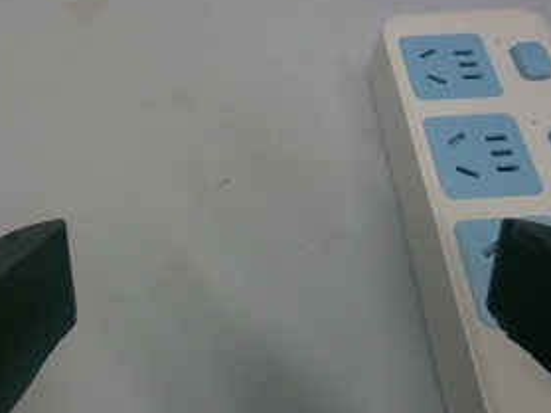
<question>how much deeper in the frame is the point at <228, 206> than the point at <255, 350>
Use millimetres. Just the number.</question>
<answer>25</answer>
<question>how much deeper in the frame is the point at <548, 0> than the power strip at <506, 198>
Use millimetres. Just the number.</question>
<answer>89</answer>
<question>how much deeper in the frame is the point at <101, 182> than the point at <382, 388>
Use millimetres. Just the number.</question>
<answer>32</answer>
